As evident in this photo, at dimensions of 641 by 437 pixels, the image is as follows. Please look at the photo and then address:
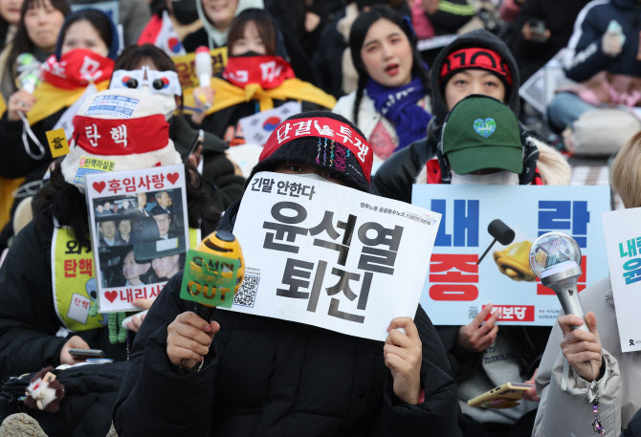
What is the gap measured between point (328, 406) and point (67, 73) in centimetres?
814

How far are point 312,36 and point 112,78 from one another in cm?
872

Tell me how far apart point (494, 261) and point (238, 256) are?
3302mm

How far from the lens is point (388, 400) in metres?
5.41

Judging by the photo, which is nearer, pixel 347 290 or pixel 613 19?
pixel 347 290

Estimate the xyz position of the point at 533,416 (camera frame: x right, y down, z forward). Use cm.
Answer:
(83, 78, 777)

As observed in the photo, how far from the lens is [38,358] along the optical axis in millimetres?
7902

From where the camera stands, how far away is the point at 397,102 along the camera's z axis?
41.1 ft

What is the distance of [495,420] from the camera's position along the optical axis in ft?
26.1

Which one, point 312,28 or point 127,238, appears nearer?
point 127,238

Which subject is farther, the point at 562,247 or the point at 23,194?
the point at 23,194

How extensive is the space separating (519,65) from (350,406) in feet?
43.4

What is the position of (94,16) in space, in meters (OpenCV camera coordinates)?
(-1.55, -1.38, 13.59)

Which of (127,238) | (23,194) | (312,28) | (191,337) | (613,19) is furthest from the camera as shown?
(312,28)

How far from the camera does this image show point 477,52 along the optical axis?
9930 millimetres

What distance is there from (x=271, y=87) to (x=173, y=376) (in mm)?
9744

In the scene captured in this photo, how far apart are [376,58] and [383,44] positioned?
0.34ft

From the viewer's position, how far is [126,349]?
8258 mm

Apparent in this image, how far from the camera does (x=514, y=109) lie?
32.2 ft

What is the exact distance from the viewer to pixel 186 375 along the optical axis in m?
5.21

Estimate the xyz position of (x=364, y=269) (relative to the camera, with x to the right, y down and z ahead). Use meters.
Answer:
(0.13, 0.15, 5.92)

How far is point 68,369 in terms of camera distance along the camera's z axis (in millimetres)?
7434

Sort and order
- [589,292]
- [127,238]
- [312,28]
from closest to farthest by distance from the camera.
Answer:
[589,292] → [127,238] → [312,28]
